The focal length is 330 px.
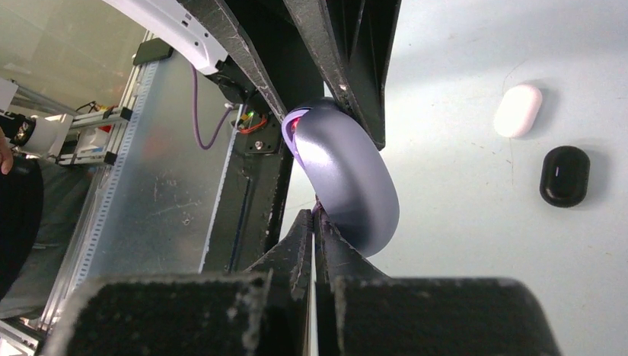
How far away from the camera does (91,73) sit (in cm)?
194.9

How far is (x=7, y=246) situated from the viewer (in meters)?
0.785

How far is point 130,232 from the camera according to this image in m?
0.688

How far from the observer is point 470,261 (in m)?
0.369

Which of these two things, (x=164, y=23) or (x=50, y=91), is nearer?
(x=164, y=23)

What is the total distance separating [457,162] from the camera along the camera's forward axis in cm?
41.0

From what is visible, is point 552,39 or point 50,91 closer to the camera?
point 552,39

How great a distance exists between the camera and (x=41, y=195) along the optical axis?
0.846 meters

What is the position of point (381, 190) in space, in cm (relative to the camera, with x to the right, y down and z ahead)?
(2.3, 0.4, 11.2)

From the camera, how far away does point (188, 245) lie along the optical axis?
0.590m

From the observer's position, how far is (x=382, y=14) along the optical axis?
14.6 centimetres

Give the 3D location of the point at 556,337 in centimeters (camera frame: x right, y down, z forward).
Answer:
(23.4, 15.4, 31.0)

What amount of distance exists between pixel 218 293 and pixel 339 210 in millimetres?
82

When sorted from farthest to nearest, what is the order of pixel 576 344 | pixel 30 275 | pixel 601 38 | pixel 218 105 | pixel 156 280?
pixel 30 275 → pixel 218 105 → pixel 601 38 → pixel 576 344 → pixel 156 280

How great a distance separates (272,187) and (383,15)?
0.414 meters

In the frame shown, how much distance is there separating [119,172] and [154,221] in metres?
0.219

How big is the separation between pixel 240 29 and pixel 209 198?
1.655 ft

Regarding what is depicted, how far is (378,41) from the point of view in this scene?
0.146m

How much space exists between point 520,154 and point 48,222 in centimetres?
106.9

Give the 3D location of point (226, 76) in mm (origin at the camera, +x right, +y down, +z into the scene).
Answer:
(-125, -145, 469)

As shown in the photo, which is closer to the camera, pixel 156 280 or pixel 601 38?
pixel 156 280

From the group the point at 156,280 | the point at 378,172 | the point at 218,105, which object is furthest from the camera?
the point at 218,105

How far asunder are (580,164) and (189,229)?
58.1 centimetres
